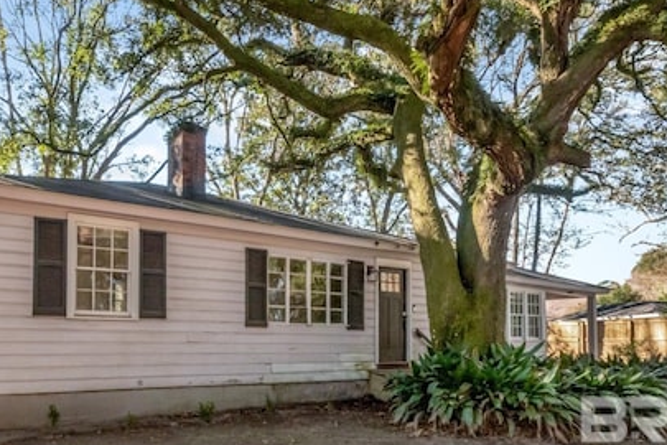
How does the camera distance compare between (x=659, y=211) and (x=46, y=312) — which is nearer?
(x=46, y=312)

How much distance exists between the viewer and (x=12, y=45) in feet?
58.7

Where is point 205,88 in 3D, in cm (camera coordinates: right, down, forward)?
(-243, -254, 1191)

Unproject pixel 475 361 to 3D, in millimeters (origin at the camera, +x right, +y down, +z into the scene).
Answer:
(1790, 1772, 8688)

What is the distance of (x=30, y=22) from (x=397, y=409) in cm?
1573

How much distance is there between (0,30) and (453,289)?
588 inches

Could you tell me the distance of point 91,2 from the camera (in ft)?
58.9

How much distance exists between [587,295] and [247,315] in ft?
35.7

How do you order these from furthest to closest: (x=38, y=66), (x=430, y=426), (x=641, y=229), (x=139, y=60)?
(x=641, y=229), (x=38, y=66), (x=139, y=60), (x=430, y=426)

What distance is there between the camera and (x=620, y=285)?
42.2m

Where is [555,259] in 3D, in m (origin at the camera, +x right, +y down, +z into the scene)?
(9.90, 1.60, 30.55)

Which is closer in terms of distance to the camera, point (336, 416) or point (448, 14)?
point (448, 14)

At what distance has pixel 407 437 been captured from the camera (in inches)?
309

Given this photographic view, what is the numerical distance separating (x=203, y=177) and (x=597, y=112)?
914 centimetres

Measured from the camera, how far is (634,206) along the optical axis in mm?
16609

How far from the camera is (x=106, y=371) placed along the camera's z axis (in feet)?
26.5

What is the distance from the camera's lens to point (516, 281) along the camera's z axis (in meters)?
15.5

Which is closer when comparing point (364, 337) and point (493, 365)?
point (493, 365)

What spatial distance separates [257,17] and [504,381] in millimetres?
6741

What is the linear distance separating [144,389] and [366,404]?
13.1 ft

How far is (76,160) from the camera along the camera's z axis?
18.8 meters

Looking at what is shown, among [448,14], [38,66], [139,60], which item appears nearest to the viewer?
[448,14]

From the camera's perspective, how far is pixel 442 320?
975 centimetres
